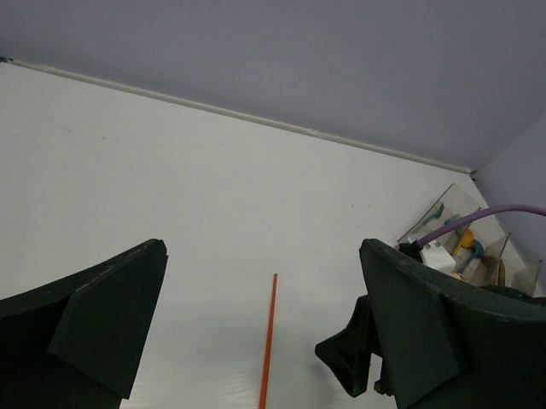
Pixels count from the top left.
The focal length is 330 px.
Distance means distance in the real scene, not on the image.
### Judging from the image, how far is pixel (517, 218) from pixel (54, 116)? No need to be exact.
About 105 centimeters.

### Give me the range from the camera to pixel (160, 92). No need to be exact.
About 69 centimeters.

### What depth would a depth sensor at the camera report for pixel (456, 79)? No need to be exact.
About 72 centimeters.

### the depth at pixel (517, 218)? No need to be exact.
About 86 centimeters.

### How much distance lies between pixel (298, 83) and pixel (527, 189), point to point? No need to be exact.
About 65 centimeters.

